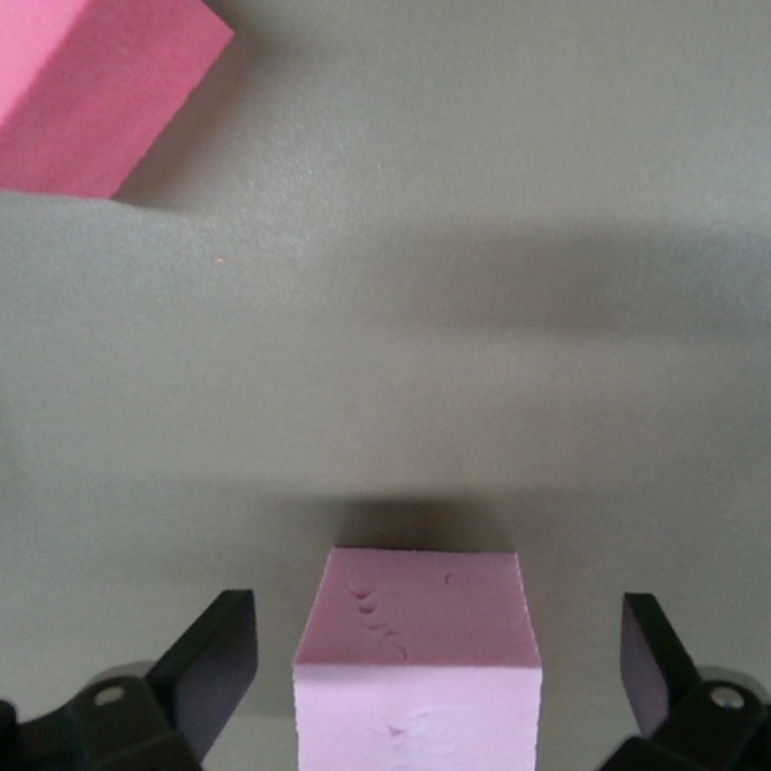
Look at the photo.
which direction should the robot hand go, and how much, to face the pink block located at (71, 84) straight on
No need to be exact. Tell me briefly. Go 8 centimeters left and 13 centimeters up.
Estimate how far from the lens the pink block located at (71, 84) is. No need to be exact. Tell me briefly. The camera is 13 centimeters from the pink block located at (71, 84).
